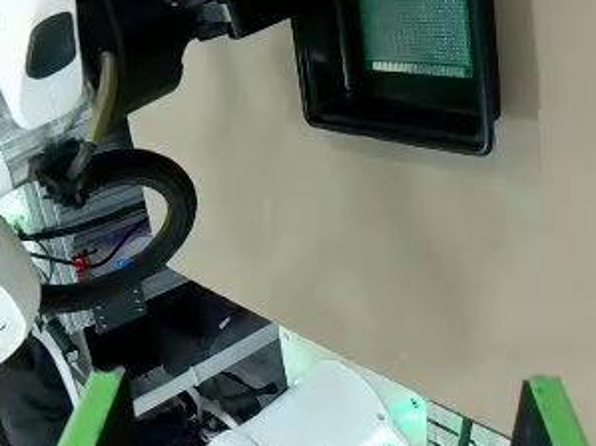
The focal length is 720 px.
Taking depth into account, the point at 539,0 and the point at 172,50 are 180 mm apart.
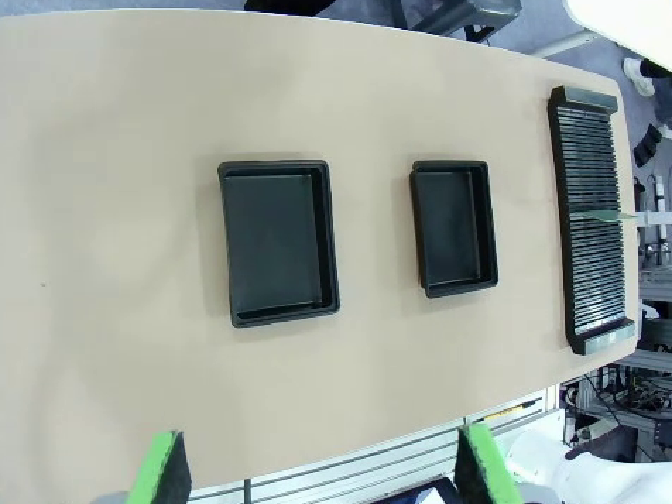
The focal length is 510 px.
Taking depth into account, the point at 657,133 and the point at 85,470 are 3140 mm apart.
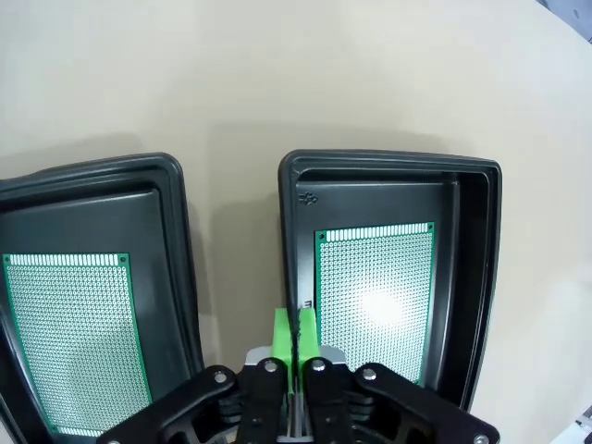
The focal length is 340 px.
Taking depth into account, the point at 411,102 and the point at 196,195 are 136 mm apart.
